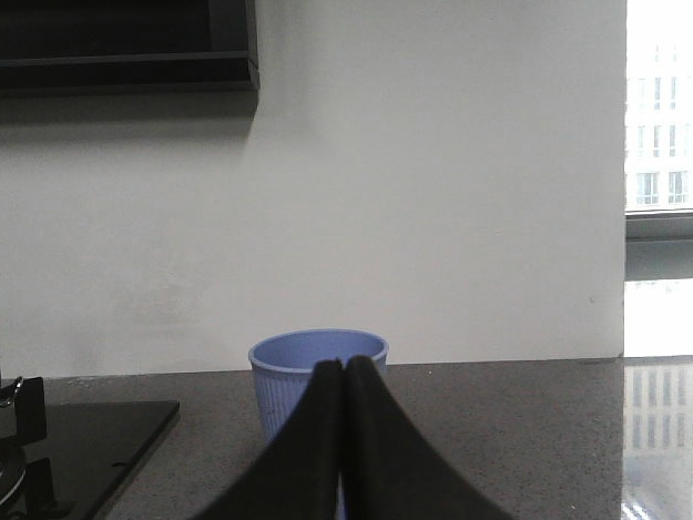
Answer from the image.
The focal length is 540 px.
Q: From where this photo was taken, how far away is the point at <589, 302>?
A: Somewhere near 61.2 cm.
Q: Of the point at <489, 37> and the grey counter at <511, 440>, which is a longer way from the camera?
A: Farther: the point at <489, 37>
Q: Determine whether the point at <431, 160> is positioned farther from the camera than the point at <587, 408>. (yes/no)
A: yes
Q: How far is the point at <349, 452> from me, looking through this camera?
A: 8.6 cm, roughly.
